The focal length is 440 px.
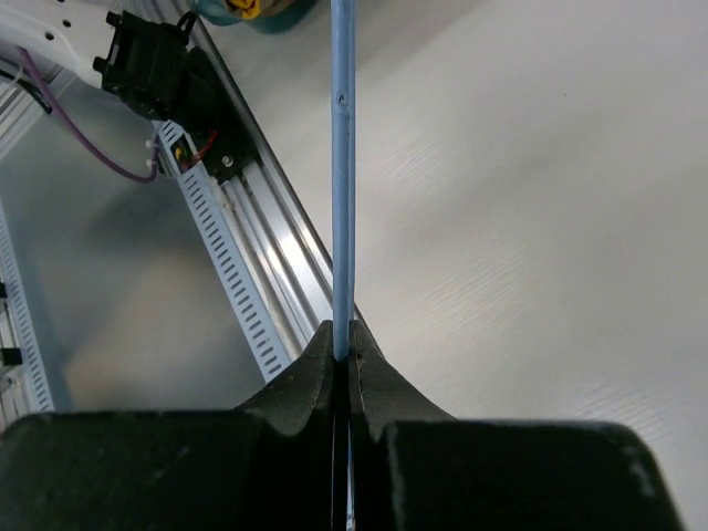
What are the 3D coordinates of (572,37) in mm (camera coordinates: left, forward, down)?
(-198, 388, -210)

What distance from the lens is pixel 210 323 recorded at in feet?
1.706

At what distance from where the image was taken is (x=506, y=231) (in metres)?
0.391

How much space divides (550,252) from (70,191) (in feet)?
2.262

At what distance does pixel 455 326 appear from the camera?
39.9 centimetres

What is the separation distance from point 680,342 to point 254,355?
0.396 metres

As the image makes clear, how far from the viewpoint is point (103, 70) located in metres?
0.407

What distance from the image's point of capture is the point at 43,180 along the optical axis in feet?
2.306

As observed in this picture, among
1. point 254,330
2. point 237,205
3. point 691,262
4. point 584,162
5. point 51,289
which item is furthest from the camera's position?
point 51,289

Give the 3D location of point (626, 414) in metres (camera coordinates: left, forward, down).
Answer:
(-0.214, 0.336, 0.114)

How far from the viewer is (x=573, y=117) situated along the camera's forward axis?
1.244 ft

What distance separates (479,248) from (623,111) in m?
0.165

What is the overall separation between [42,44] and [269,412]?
47.5 cm

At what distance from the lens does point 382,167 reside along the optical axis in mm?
451

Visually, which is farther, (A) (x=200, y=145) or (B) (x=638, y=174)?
(A) (x=200, y=145)

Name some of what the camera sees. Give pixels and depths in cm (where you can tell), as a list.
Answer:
- wire [343, 166]
- slotted rail [221, 254]: 52.4 cm

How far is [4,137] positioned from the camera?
2.519ft

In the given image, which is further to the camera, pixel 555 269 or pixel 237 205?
pixel 237 205
